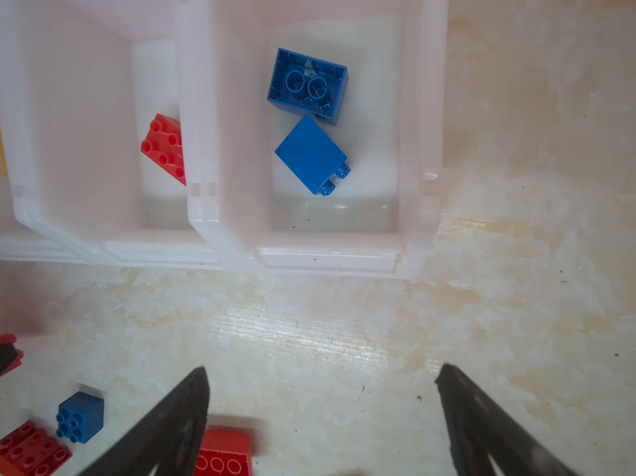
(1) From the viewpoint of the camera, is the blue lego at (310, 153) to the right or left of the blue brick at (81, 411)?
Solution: right
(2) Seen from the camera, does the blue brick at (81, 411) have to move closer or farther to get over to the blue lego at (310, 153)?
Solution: closer
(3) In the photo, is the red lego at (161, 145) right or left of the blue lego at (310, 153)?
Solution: left
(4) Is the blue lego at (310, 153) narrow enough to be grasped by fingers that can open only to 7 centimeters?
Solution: Yes.
